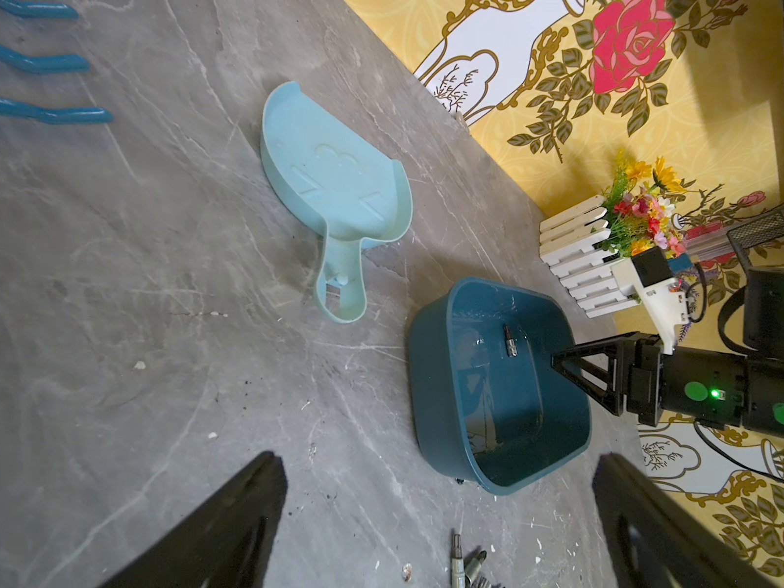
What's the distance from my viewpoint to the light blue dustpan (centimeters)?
30.2cm.
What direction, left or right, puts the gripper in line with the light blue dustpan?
Left.
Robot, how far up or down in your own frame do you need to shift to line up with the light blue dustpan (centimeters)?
Up by 3.4cm.
